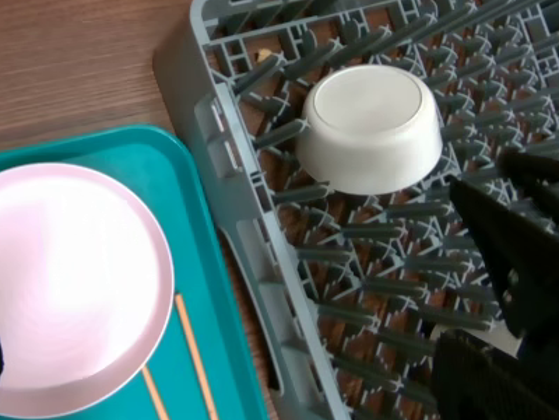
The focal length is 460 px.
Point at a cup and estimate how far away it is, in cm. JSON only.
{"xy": [371, 143], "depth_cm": 34.6}
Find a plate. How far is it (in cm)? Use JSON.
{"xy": [44, 261], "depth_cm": 35.3}
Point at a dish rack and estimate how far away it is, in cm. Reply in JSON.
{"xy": [470, 10], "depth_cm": 47.4}
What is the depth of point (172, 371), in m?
0.38
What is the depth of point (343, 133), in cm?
35.2
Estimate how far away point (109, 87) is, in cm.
39.2
